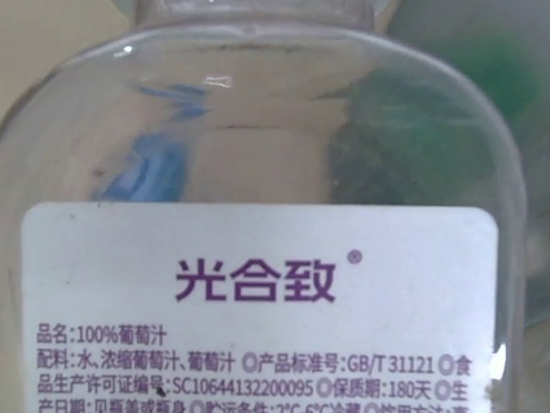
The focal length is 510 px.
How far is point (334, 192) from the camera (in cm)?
6.5
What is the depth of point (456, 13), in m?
0.221
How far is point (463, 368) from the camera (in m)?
0.060
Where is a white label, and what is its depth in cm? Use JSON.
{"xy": [259, 378], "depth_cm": 6.0}
